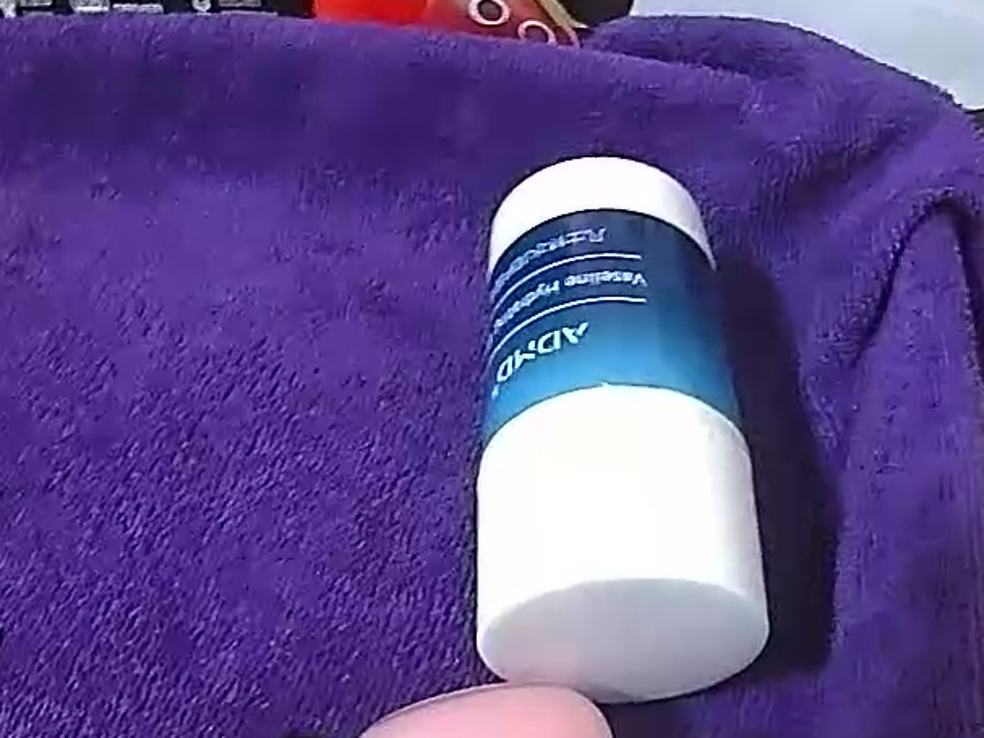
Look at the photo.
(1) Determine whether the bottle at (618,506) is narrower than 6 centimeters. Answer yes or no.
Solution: yes
